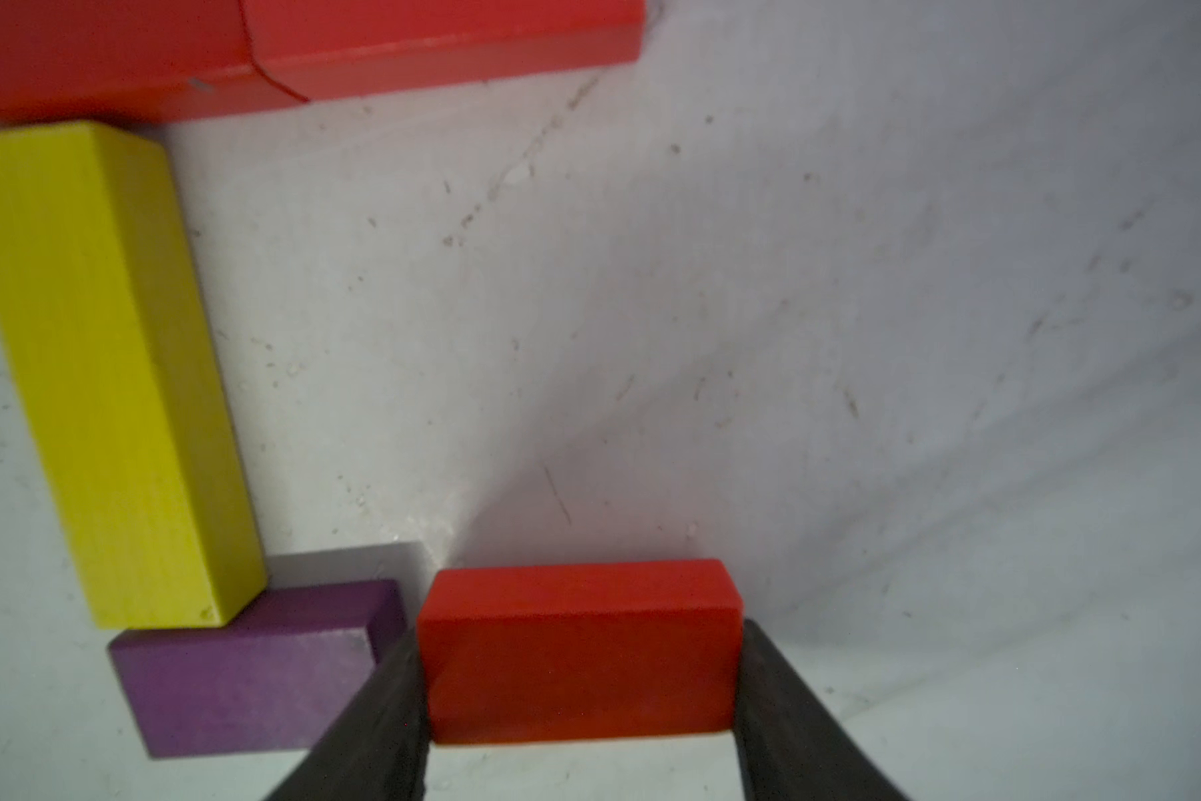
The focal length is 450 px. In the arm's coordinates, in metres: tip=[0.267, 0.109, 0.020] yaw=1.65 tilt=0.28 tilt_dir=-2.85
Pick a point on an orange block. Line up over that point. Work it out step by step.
Orange block: pixel (570, 652)
Where the gripper would land: (580, 647)
Gap right in the picture: about -0.001 m
Gap up in the picture: about 0.007 m
Picture right, in the arm's axes = (cos(yaw), sin(yaw)) = (cos(1.65), sin(1.65)) = (-0.079, 0.997)
Picture up, in the arm's axes = (-sin(yaw), cos(yaw)) = (-0.997, -0.079)
Move = gap right * picture right + gap up * picture up = -0.001 * (-0.079, 0.997) + 0.007 * (-0.997, -0.079) = (-0.007, -0.002) m
New position = tip + move = (0.267, 0.109) + (-0.007, -0.002) = (0.260, 0.107) m
Distance to move = sqrt((-0.007)^2 + (-0.002)^2) = 0.007 m
Lined up to begin with (within 0.02 m)? 0.007 < 0.02, so yes
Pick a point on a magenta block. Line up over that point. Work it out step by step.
Magenta block: pixel (249, 685)
Where the gripper would land: (580, 647)
Gap right in the picture: about -0.070 m
Gap up in the picture: about -0.008 m
Picture right, in the arm's axes = (cos(yaw), sin(yaw)) = (cos(1.65), sin(1.65)) = (-0.079, 0.997)
Picture up, in the arm's axes = (-sin(yaw), cos(yaw)) = (-0.997, -0.079)
Move = gap right * picture right + gap up * picture up = -0.070 * (-0.079, 0.997) + (-0.008) * (-0.997, -0.079) = (0.014, -0.069) m
New position = tip + move = (0.267, 0.109) + (0.014, -0.069) = (0.281, 0.040) m
Distance to move = sqrt(0.014^2 + (-0.069)^2) = 0.070 m
Lined up to begin with (within 0.02 m)? 0.070 >= 0.02, so no
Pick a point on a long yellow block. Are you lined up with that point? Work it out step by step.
Long yellow block: pixel (63, 193)
Where the gripper would land: (580, 647)
Gap right in the picture: about -0.090 m
Gap up in the picture: about 0.083 m
Picture right, in the arm's axes = (cos(yaw), sin(yaw)) = (cos(1.65), sin(1.65)) = (-0.079, 0.997)
Picture up, in the arm's axes = (-sin(yaw), cos(yaw)) = (-0.997, -0.079)
Move = gap right * picture right + gap up * picture up = -0.090 * (-0.079, 0.997) + 0.083 * (-0.997, -0.079) = (-0.076, -0.096) m
New position = tip + move = (0.267, 0.109) + (-0.076, -0.096) = (0.191, 0.013) m
Distance to move = sqrt((-0.076)^2 + (-0.096)^2) = 0.122 m
Lined up (within 0.02 m)? 0.122 >= 0.02, so no
